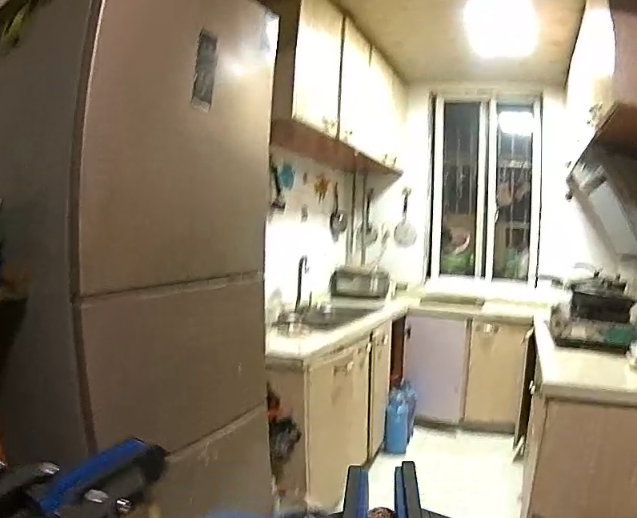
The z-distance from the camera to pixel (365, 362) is 2260 millimetres.
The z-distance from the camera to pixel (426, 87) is 3361 millimetres.
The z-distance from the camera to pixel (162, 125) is 913 millimetres.
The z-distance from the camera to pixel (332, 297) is 3191 millimetres.
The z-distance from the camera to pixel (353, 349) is 2089 millimetres.
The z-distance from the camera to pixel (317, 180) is 3041 millimetres.
